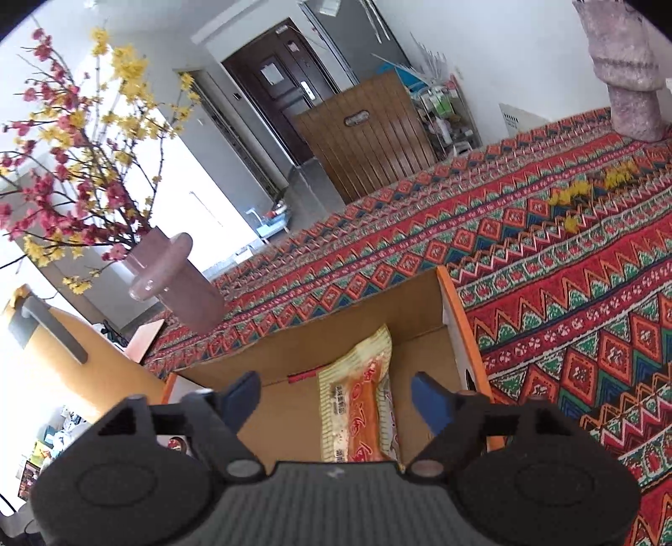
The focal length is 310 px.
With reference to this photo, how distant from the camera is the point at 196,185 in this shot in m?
2.507

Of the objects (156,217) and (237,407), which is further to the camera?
(156,217)

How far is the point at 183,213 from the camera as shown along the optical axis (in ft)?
8.837

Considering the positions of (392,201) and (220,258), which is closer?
(392,201)

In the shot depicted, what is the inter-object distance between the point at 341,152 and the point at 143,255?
79.4 cm

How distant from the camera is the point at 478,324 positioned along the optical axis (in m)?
0.260

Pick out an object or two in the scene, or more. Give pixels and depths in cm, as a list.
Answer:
- box (452, 303): 20.2 cm
- yellow-and-orange packet (357, 403): 24.5 cm

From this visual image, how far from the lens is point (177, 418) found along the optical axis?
77 millimetres

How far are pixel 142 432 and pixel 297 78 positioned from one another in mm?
4843

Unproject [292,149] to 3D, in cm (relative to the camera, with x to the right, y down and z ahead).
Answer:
(-66.6, -230.7, 427.1)

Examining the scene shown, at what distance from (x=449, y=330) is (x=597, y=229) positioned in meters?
0.206

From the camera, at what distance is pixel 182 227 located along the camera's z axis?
278.5 centimetres

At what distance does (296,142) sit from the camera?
13.794 feet

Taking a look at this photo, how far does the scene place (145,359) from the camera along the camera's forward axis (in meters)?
0.621

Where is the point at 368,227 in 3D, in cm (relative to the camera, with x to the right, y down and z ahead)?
(5.0, -12.1, 48.4)

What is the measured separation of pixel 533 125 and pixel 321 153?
0.808 m

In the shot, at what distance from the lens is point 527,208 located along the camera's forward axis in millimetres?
315

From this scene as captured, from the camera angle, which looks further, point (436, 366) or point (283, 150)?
point (283, 150)
